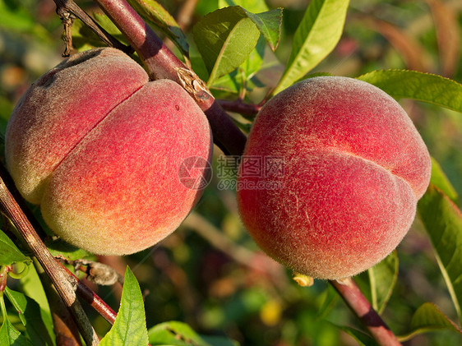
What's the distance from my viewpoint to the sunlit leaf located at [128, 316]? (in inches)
8.5 in
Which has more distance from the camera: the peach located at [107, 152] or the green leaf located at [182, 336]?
the green leaf
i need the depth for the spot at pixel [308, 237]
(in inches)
9.0 in
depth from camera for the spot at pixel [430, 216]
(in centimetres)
29.0 cm
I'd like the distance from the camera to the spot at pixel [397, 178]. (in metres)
0.238 m
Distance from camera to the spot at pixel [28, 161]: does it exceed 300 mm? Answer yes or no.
no
